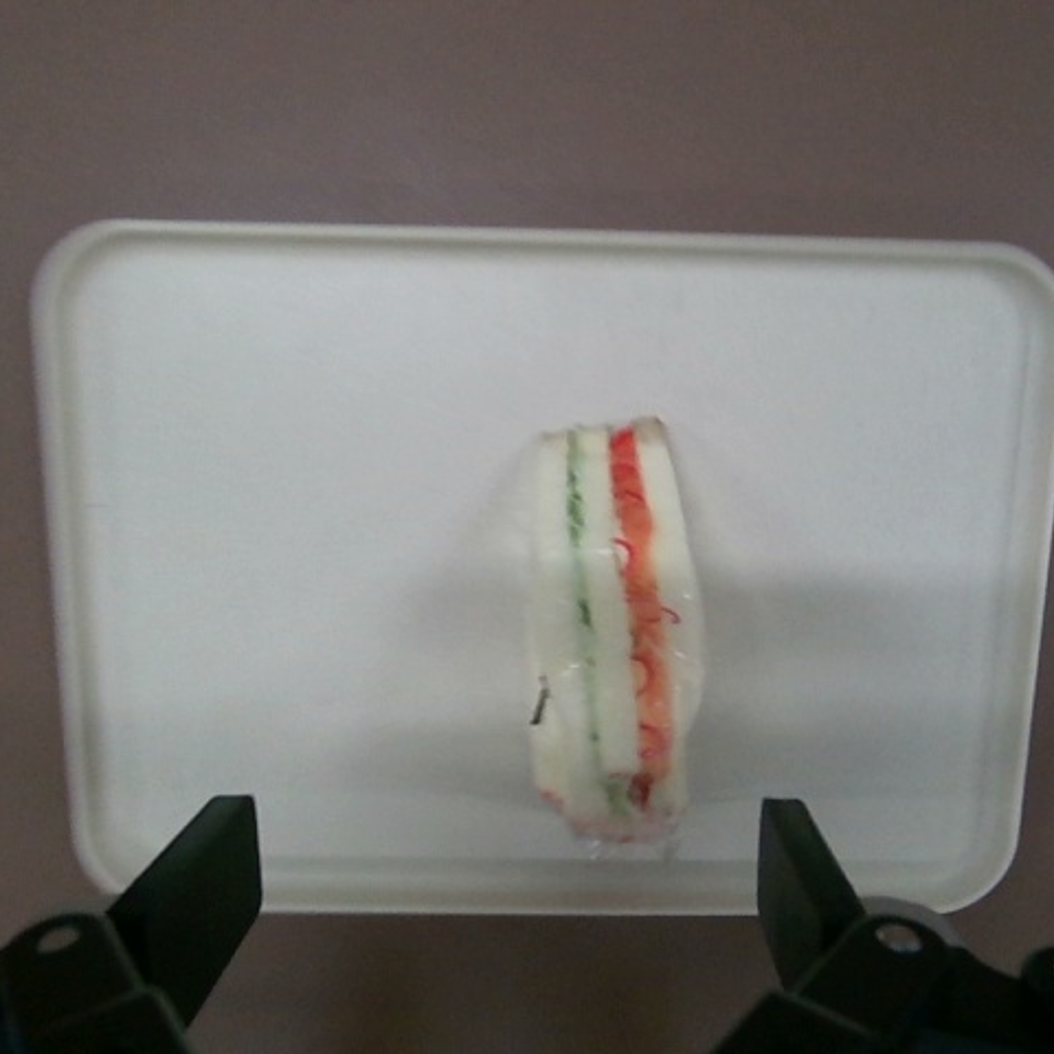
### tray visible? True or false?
true

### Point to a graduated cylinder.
graduated cylinder not visible

